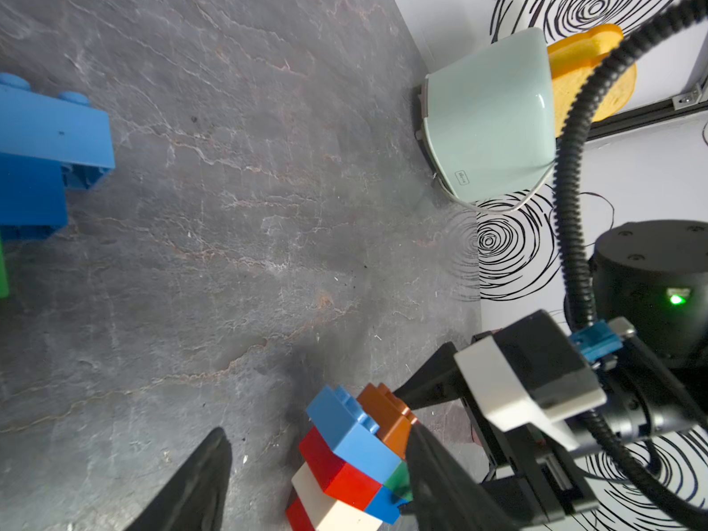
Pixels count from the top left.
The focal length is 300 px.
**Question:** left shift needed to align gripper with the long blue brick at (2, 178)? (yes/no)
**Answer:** Yes

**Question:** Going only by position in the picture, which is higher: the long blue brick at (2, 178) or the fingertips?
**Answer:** The long blue brick at (2, 178)

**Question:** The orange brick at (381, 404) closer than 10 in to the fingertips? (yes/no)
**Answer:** Yes

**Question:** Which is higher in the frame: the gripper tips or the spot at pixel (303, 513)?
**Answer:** The gripper tips

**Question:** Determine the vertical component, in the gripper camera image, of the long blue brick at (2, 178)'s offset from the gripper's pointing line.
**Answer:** Up by 2.8 in

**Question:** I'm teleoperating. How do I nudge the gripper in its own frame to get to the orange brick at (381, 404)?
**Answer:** Right by 1.6 in, down by 2.8 in and forward by 2.8 in

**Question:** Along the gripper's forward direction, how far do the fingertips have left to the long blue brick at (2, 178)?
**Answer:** 0.9 in

